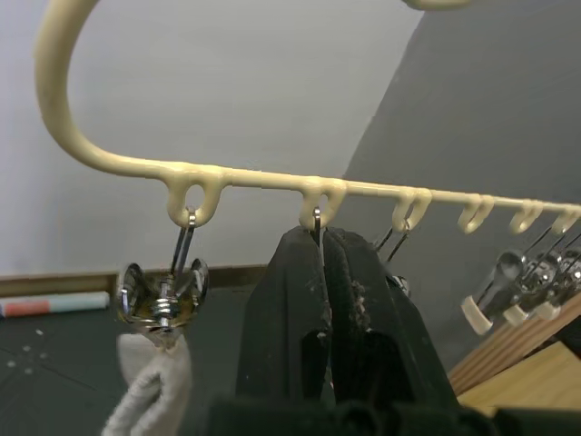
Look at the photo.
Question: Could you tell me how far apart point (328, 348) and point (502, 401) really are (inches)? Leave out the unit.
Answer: 16.1

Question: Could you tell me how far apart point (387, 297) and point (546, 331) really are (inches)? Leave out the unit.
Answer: 21.3

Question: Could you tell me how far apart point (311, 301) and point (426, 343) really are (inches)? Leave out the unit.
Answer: 0.9

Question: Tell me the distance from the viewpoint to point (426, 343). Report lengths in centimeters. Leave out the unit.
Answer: 6.4

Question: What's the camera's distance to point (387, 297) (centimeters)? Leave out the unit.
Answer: 6.9

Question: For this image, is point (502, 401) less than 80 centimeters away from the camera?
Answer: Yep

